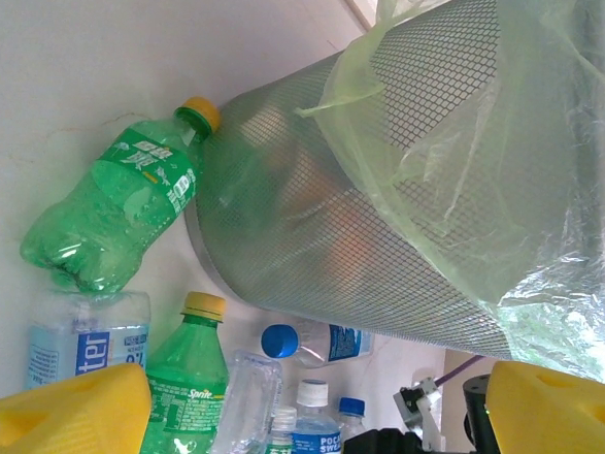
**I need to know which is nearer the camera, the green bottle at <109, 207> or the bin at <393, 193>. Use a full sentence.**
Weighing the green bottle at <109, 207> against the bin at <393, 193> for camera distance, the nearer is the bin.

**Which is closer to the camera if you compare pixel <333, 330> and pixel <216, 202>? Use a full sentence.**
Of pixel <333, 330> and pixel <216, 202>, the lower depth value goes to pixel <216, 202>.

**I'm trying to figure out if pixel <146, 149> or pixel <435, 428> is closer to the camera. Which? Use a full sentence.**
Measured from the camera, the closer of pixel <146, 149> and pixel <435, 428> is pixel <146, 149>.

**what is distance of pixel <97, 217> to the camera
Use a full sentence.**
Seen from the camera, pixel <97, 217> lies at a depth of 23.2 cm.

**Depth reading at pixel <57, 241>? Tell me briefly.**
The z-distance from the camera to pixel <57, 241> is 22.0 cm.

